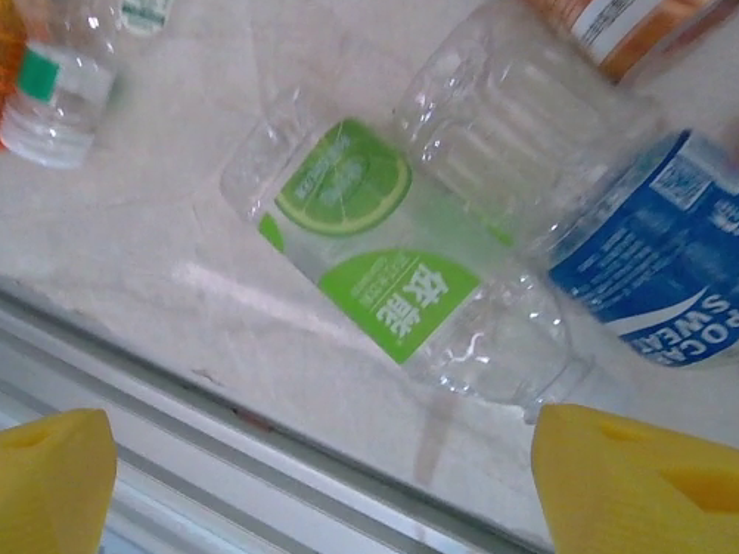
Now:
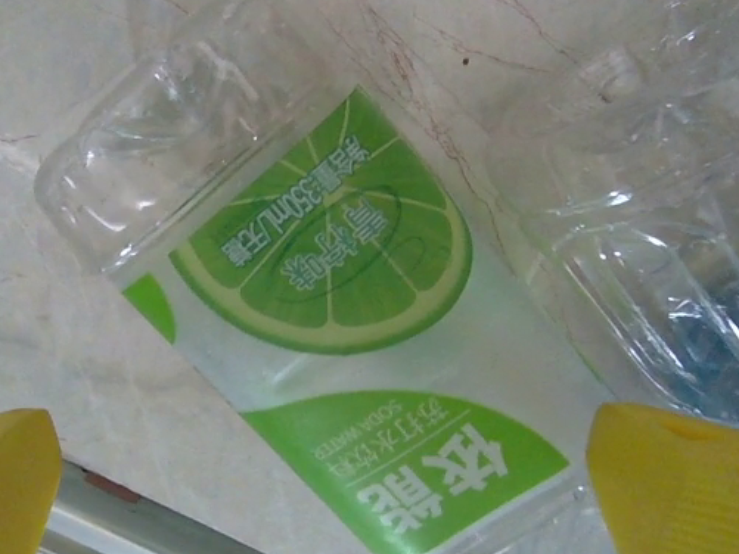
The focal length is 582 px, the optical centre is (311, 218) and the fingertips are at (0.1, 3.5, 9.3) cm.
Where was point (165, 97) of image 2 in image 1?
[267, 136]
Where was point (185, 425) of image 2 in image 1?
[280, 354]
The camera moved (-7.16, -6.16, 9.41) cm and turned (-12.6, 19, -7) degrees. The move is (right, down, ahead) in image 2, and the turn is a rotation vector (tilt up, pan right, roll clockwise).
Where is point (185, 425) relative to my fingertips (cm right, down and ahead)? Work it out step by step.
Match in image 1: (280, 354)
Lens distortion: small
With the camera's turn undone = (280, 354) rotated by (12.6, -19, 7) degrees = (69, 211)
Shift in y = 211 − 425 = -214 px
Pixels from centre = 211 − 218 = -7 px
Depth = (focal length × move down − pixels from centre × move ahead) / shift = (582 × (-6.16) − (-7) × 9.41) / (-214) = (-3585.12 − (-65.87)) / (-214) = -3519.25 / (-214) = 16.4 cm
Right of the camera = (x − centre x) × depth / focal length = (185 − 311) × 16.4 / 582 = -3.6 cm
Down from the camera = (y − centre y) × depth / focal length = (425 − 218) × 16.4 / 582 = 5.8 cm
Offset = (right, down, depth) − fingertips = (-3.6, 5.8, 16.4) − (0.1, 3.5, 9.3) = (-3.7, 2.3, 7.1) cm
Between the fingers? no
